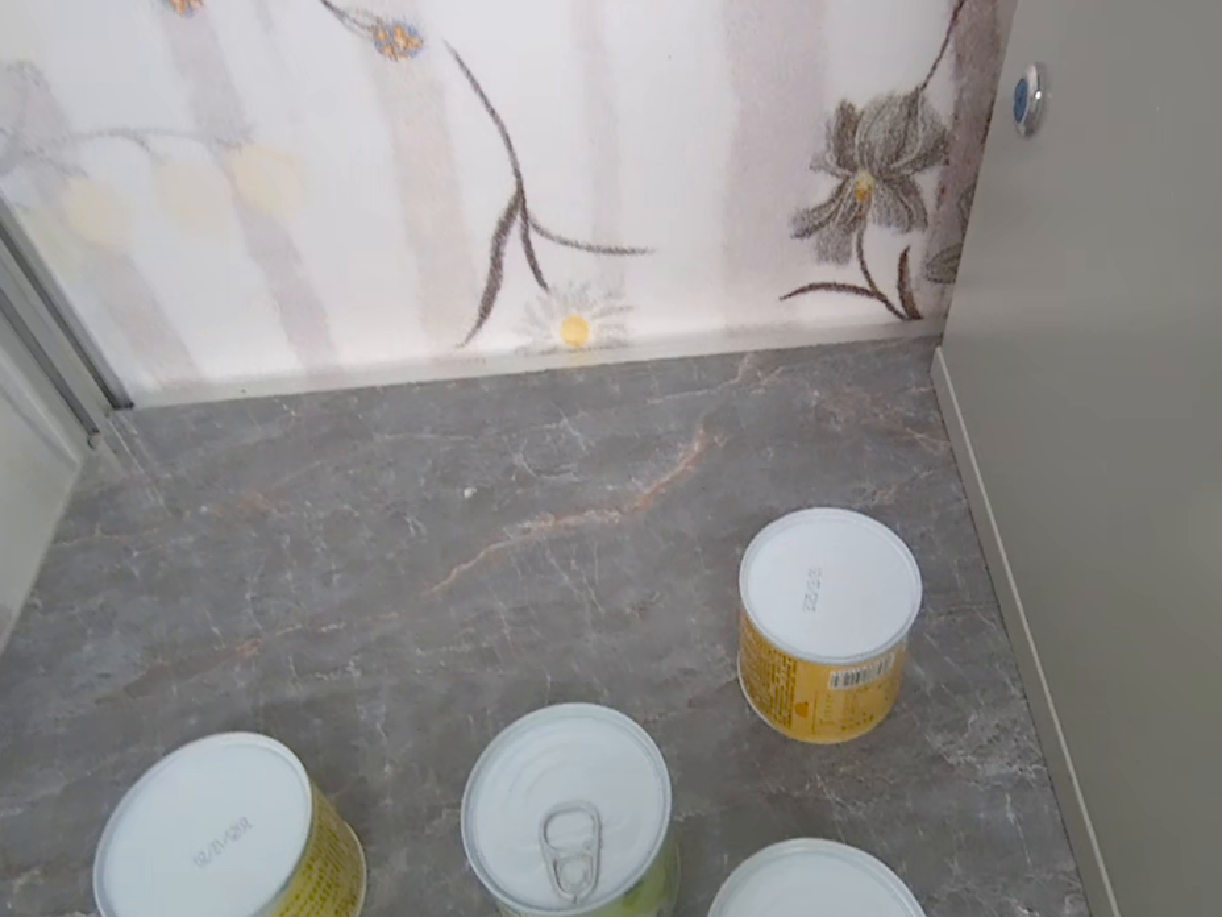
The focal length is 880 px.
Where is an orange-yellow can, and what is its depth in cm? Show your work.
Position in the image: (832, 585)
Edge pixels: (740, 625), (913, 625)
Span in pixels = 913 - 740 = 173 px
Actual span ~ 6.8 cm
Distance from the camera = focal length * actual span / span in pixels = 880 * 6.8 / 173 = 34.6 cm
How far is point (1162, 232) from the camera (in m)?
0.276
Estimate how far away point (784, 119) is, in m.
0.504
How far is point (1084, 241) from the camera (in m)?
0.330
